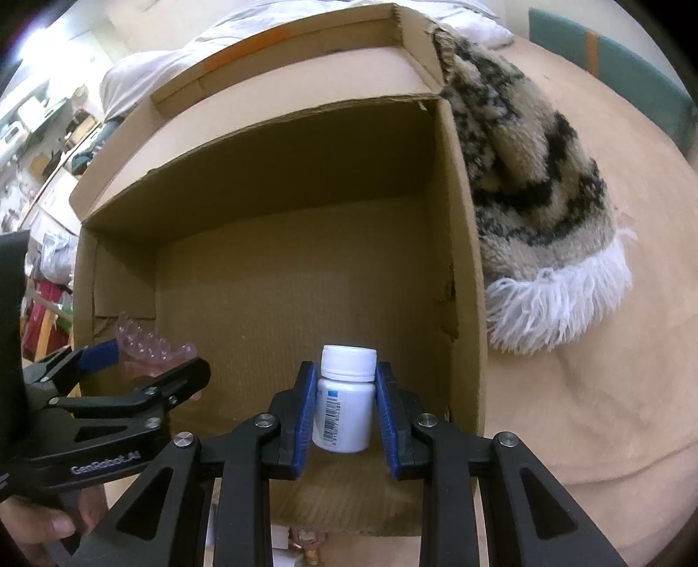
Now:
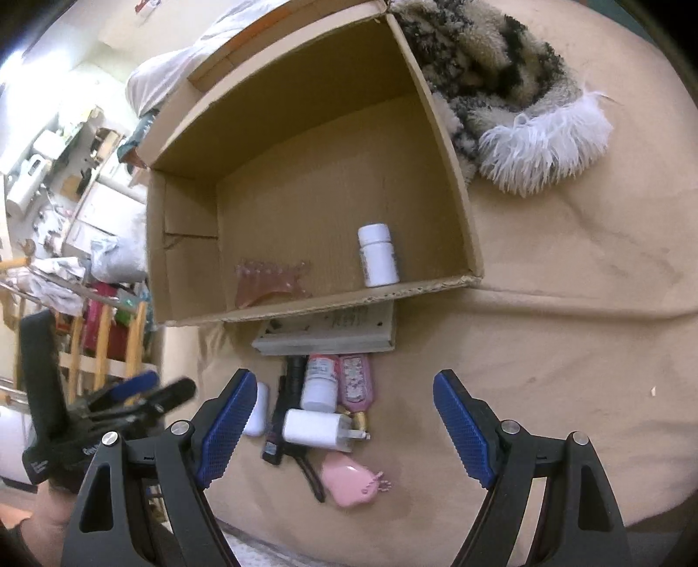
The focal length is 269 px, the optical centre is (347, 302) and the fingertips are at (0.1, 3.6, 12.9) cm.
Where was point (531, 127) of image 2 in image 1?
[554, 284]
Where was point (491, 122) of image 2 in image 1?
[507, 264]
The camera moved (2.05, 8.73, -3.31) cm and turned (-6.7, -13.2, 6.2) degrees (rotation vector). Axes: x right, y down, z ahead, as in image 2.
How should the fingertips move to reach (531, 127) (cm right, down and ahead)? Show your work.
Match in image 1: (554, 284)
Lens distortion: too large to triangulate
Depth ~ 12.9 cm
Right of the camera ~ 13.4 cm
Down from the camera ~ -12.8 cm
Offset = (right, down, depth) - fingertips = (13.4, -12.8, 12.9) - (0.1, 3.6, 12.9) = (13.3, -16.4, 0.0) cm
Between the fingers? no
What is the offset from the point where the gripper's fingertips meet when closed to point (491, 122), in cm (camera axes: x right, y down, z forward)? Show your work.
Match in image 1: (507, 264)
Lens distortion: too large to triangulate
Depth ~ 15.6 cm
Right of the camera ~ 11.6 cm
Down from the camera ~ -14.4 cm
Offset = (right, down, depth) - fingertips = (11.6, -14.4, 15.6) - (0.1, 3.6, 12.9) = (11.5, -18.0, 2.7) cm
Between the fingers? no
